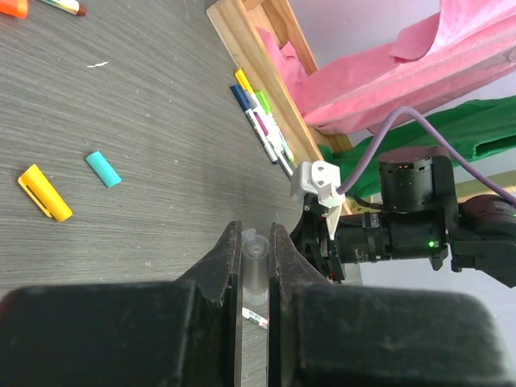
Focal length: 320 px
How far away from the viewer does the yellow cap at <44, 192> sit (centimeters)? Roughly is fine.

approximately 21 centimeters

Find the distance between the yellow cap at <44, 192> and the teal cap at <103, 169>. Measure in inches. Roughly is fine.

approximately 2 inches

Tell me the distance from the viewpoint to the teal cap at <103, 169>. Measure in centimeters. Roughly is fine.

approximately 25 centimeters

